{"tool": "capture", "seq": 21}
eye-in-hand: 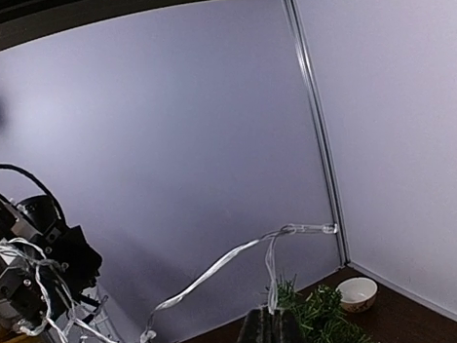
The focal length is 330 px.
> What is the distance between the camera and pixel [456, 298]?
65.0 centimetres.
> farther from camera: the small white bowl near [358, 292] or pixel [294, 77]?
Pixel [294, 77].
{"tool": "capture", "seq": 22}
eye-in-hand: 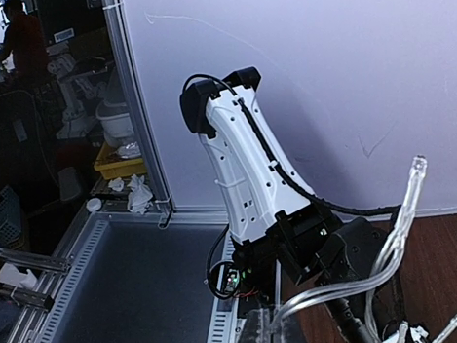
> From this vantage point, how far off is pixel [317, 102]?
63.9 centimetres.
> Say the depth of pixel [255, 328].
8.1 centimetres.
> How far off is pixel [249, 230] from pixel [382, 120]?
36.8 centimetres.
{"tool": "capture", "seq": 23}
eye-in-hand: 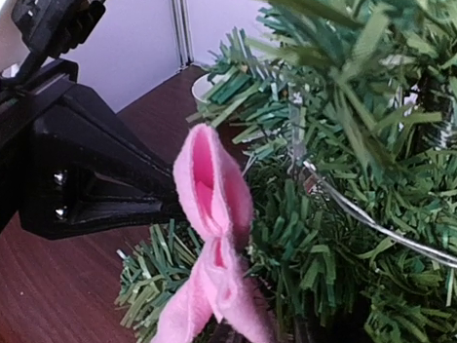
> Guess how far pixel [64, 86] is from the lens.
14.0 centimetres.
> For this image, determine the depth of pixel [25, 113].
11.5 centimetres.
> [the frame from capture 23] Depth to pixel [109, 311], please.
38.0 centimetres.
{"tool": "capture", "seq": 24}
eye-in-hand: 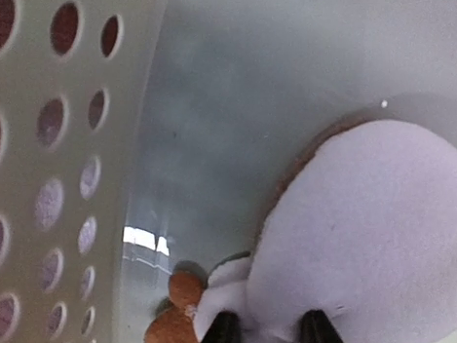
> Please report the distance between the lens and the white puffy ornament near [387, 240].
7.7 centimetres.
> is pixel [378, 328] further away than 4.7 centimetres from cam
Yes.
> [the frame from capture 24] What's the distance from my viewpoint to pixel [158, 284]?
10.1 centimetres.
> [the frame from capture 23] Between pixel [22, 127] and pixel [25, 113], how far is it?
0.9 centimetres.
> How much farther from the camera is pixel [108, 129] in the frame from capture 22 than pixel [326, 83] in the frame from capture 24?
85.5 centimetres.
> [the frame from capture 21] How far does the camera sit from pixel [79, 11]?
273.1 centimetres.
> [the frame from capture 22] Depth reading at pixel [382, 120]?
63.9 centimetres.
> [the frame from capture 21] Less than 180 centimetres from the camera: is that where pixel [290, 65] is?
Yes.
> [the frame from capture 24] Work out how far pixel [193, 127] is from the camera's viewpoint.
8.4 centimetres.
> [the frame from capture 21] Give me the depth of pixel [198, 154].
91.5 centimetres.
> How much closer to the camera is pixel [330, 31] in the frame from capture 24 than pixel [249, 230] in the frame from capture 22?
46.2 centimetres.
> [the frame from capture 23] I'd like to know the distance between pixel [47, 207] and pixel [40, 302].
35.3 centimetres.
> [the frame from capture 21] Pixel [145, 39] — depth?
82.5 centimetres.
